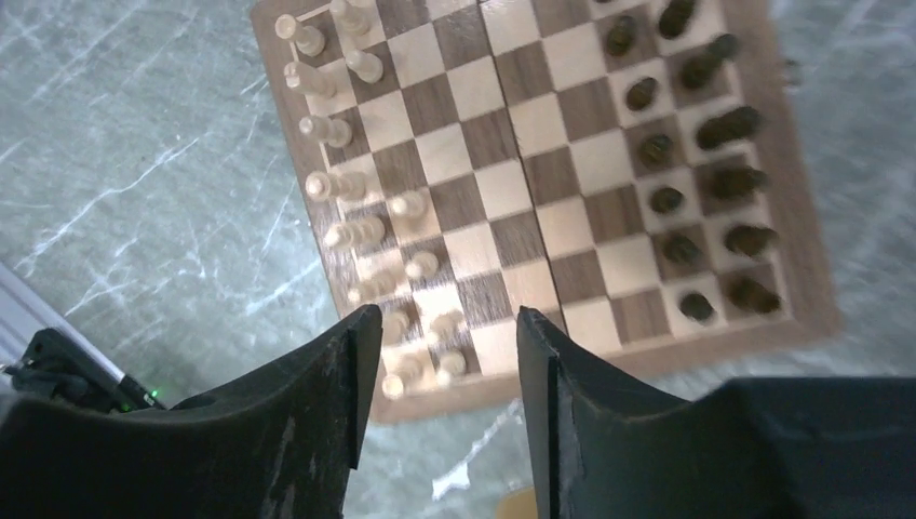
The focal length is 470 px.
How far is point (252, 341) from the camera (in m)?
0.360
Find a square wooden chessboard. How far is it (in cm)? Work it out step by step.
Pixel: (497, 129)
Edge pixels: (312, 218), (790, 117)
Apparent size = √((790 − 312)² + (218 − 117)²) = 489 px
Actual size ≈ 28.5 cm
Depth = focal length × actual size ÷ apparent size = 470 × 28.5 ÷ 489 = 27.4 cm
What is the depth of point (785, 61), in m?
0.264
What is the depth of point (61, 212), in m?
0.382
